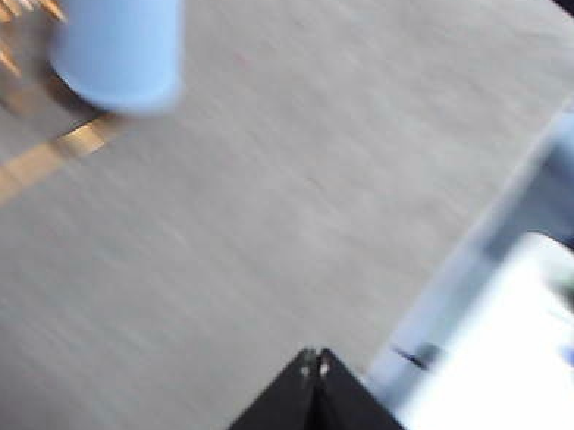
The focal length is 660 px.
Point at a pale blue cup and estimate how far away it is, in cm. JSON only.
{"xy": [116, 46], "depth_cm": 41.4}
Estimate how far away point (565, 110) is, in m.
0.735
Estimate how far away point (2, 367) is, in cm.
37.7
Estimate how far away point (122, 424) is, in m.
0.384
